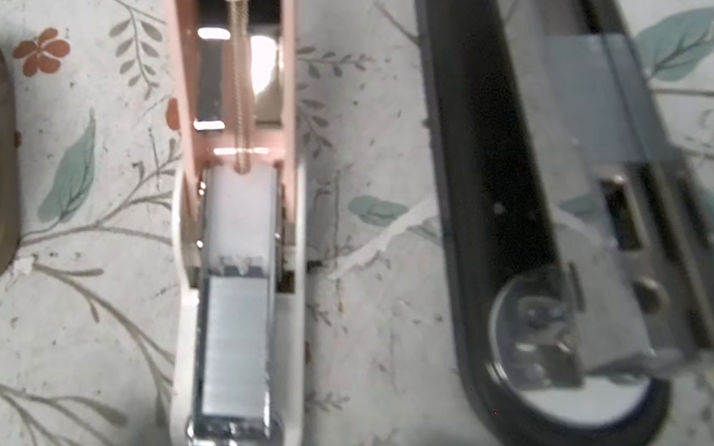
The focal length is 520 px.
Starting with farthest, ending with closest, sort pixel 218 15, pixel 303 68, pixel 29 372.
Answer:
pixel 303 68 > pixel 29 372 > pixel 218 15

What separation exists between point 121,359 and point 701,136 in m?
0.143

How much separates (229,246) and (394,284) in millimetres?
40

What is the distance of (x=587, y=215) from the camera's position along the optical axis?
0.097 m

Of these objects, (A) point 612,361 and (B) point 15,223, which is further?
(B) point 15,223

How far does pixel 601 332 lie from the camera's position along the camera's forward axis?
9.5 centimetres

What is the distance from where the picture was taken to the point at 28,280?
0.116 m

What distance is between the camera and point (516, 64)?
0.120 m

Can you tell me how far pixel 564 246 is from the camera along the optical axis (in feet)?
0.339

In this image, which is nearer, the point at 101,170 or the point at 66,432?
the point at 66,432

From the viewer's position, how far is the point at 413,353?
0.121 meters

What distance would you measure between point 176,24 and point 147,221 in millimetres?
56

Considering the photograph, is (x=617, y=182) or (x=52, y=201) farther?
(x=52, y=201)

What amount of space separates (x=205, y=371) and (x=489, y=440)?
0.194ft

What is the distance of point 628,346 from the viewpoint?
9.0 centimetres

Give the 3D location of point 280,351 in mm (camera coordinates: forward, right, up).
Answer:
(107, -16, -24)

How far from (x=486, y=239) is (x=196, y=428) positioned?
2.78 inches

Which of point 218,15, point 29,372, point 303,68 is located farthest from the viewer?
point 303,68

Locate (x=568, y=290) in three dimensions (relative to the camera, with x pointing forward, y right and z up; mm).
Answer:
(101, 33, -10)

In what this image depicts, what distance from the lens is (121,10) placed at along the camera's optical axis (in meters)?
0.144

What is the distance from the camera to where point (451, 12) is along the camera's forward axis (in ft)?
0.460

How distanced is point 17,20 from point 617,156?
157 mm

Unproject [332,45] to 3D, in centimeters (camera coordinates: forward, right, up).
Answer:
(14.5, -0.8, 4.6)
